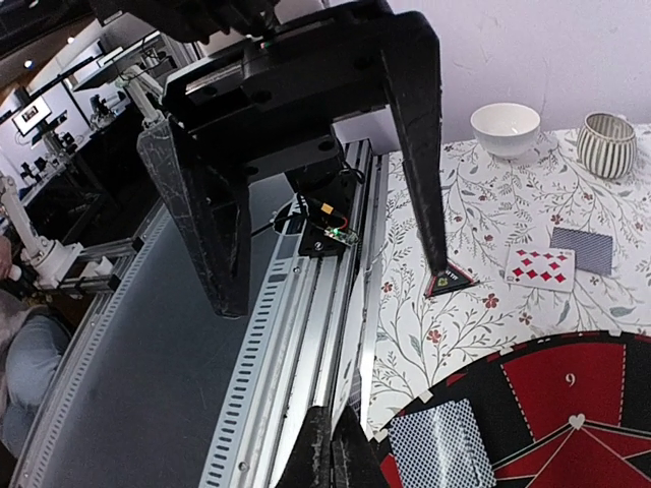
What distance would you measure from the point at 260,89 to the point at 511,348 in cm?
32.9

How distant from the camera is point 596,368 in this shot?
253 mm

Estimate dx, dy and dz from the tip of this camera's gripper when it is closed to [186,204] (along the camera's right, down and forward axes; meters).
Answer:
(-0.051, -0.065, 0.021)

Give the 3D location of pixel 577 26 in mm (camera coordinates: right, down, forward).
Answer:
(450, -387, 426)

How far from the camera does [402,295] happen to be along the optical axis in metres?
0.406

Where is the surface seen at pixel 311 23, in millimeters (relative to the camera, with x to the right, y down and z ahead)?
(-6, -80, 110)

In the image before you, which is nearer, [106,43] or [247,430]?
[247,430]

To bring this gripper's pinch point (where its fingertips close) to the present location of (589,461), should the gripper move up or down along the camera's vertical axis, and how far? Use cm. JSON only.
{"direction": "down", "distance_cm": 13.9}

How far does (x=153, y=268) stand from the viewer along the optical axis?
2.078ft

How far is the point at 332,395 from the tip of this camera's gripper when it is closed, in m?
0.272

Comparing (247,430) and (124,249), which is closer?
(247,430)

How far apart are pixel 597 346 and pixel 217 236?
1.190 feet

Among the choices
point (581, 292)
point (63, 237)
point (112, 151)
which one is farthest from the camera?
point (112, 151)

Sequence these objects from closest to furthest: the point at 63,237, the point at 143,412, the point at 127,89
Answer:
the point at 143,412, the point at 127,89, the point at 63,237

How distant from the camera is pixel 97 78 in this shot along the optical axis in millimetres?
736

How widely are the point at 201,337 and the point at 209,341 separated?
0.055 feet

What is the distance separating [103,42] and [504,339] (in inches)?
188.84

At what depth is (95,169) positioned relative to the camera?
9.740 ft

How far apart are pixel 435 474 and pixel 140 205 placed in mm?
3233

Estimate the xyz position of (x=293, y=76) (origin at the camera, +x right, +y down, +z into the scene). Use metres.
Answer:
(-0.012, -0.059, 0.114)

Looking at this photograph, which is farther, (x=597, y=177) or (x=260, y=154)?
(x=597, y=177)

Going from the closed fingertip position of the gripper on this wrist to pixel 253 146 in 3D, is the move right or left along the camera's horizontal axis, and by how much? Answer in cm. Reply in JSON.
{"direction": "left", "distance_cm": 3.6}

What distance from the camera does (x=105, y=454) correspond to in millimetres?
357

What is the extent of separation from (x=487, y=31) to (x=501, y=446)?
0.619 meters

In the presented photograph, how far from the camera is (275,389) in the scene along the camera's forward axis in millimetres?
368

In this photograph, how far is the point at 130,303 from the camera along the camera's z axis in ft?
1.906

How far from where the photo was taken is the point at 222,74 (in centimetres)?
12.4
